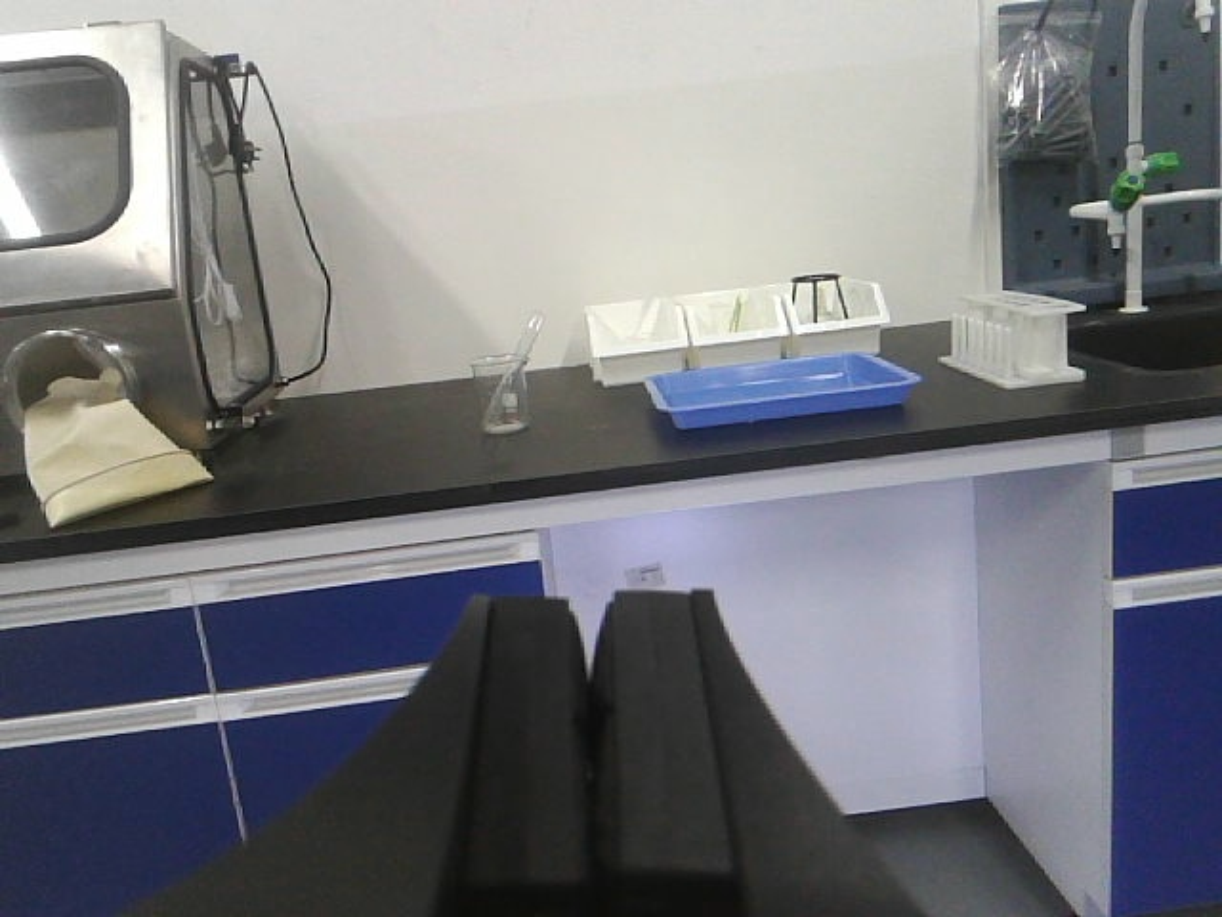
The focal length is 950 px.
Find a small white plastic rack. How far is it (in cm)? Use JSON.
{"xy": [1012, 335], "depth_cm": 120.3}
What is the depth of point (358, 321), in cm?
173.2
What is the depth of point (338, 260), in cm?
170.7
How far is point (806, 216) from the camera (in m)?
1.72
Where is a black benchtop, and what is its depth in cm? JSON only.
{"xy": [325, 469], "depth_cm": 118.6}
